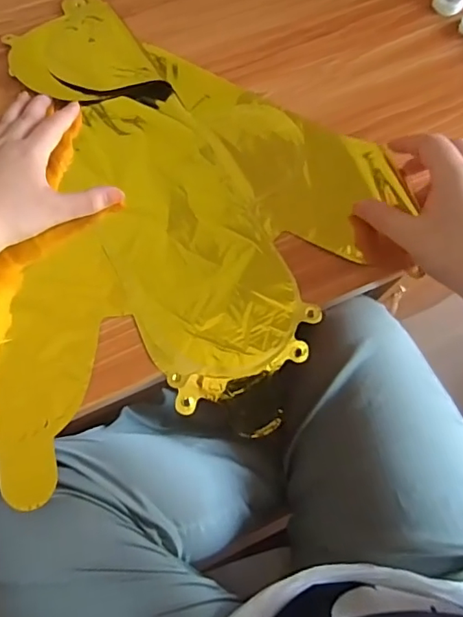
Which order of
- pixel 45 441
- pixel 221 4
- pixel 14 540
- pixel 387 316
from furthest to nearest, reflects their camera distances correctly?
1. pixel 387 316
2. pixel 221 4
3. pixel 14 540
4. pixel 45 441

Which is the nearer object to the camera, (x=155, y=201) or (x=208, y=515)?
(x=155, y=201)

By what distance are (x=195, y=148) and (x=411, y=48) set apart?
228mm

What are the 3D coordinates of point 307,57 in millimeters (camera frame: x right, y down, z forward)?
(71, -240, 469)

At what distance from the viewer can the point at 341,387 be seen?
0.55 metres

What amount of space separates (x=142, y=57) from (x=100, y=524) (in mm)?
432

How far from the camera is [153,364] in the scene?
0.36 meters

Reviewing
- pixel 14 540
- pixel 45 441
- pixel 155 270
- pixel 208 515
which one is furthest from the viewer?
pixel 208 515

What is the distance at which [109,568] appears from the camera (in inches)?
18.43

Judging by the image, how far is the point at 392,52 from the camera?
1.542 ft

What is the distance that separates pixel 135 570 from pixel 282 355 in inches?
10.23

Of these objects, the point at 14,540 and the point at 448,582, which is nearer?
the point at 14,540

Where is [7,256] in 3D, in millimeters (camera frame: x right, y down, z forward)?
(-179, -42, 382)

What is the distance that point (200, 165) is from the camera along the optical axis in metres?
0.42

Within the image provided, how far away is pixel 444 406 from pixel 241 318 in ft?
0.94

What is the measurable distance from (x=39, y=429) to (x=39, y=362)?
0.05 metres

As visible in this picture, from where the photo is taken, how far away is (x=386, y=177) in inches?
16.94

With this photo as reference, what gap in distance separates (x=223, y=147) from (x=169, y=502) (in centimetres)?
34.4

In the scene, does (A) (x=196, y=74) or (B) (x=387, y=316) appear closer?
(A) (x=196, y=74)

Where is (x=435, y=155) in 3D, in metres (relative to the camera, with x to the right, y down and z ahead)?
(0.143, -0.111, 0.373)

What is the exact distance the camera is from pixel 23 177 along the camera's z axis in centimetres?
36.2

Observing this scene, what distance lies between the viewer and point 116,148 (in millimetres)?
421

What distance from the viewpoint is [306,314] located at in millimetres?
389
